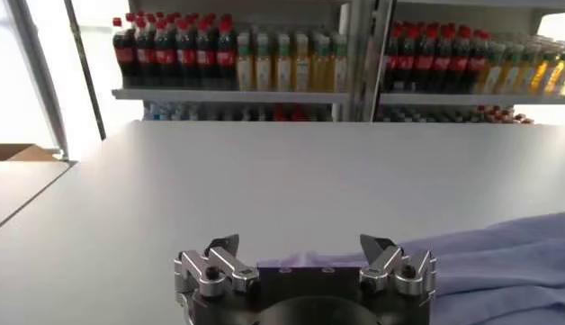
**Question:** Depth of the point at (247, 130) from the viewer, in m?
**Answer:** 0.613

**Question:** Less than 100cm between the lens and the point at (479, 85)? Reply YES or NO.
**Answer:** NO

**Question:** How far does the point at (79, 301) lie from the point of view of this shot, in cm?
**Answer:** 25.9

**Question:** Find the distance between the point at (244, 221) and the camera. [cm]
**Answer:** 36.3

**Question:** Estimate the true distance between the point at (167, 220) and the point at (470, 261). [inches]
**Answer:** 13.5

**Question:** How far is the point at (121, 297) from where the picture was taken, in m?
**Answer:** 0.263

